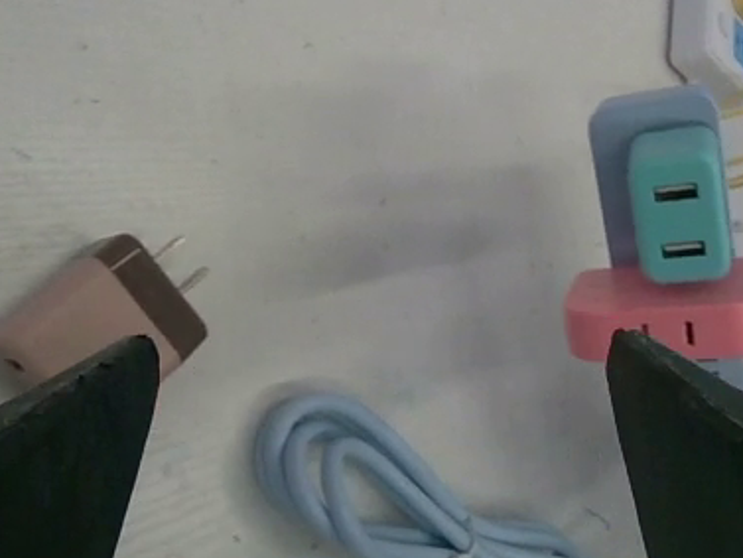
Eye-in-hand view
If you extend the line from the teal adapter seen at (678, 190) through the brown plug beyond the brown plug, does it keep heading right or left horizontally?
left
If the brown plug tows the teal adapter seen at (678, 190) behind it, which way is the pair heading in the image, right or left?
left
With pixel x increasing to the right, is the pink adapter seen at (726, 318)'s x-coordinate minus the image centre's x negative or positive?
positive
